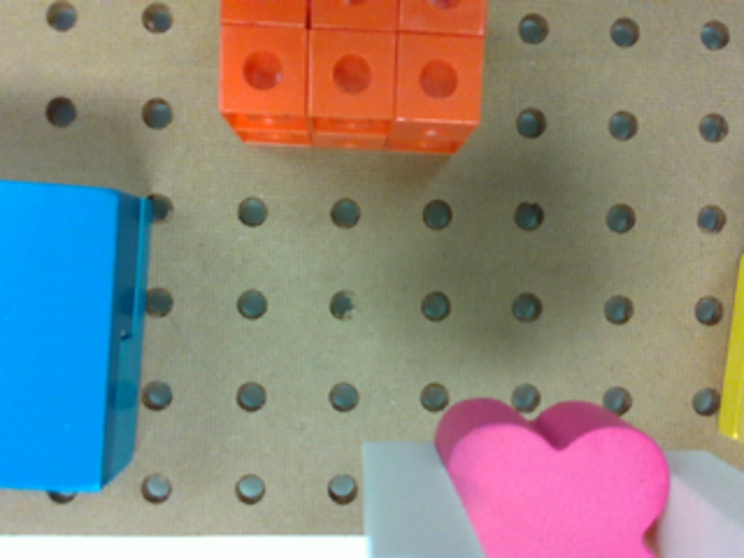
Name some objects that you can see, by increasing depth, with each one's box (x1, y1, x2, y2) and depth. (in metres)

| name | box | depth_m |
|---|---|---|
| orange cube block | [219, 26, 307, 135] | 0.160 |
| orange cube block | [309, 30, 398, 140] | 0.160 |
| orange cube block | [388, 35, 484, 153] | 0.160 |
| blue box | [0, 181, 151, 493] | 0.164 |

